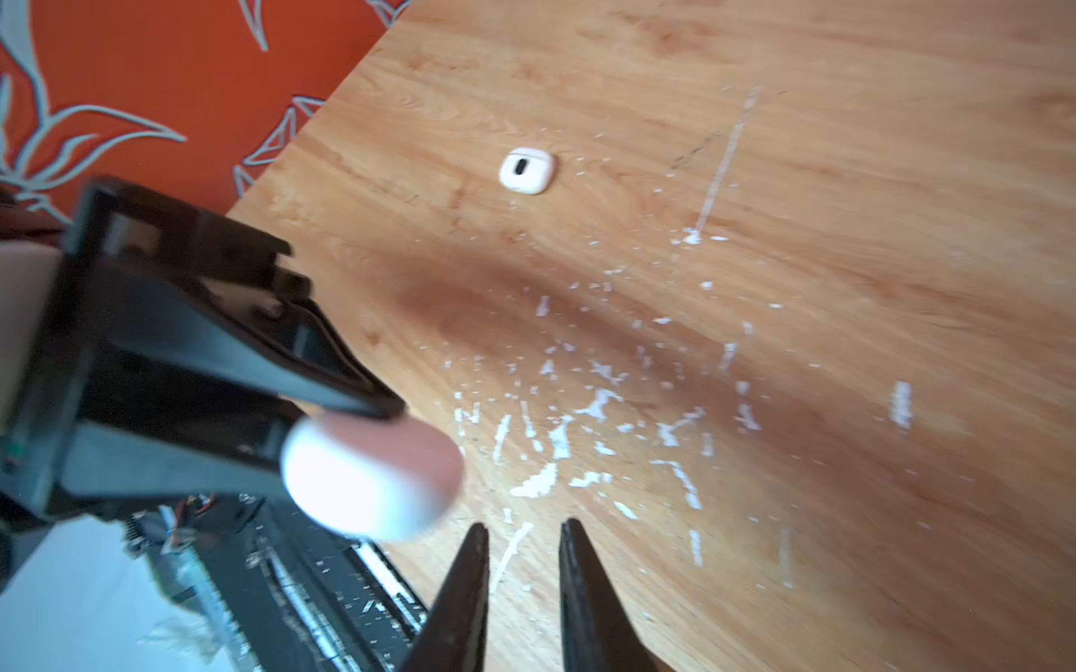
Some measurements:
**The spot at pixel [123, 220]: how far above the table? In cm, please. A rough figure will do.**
Its height is 24 centimetres.

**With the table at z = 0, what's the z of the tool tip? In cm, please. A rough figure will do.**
I'd estimate 20 centimetres.

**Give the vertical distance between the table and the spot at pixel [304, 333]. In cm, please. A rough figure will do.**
It's 19 centimetres up.

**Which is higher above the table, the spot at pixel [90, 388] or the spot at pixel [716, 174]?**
The spot at pixel [90, 388] is higher.

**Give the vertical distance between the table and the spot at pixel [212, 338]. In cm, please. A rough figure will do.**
It's 23 centimetres up.

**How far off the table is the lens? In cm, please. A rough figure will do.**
The camera is at 30 centimetres.

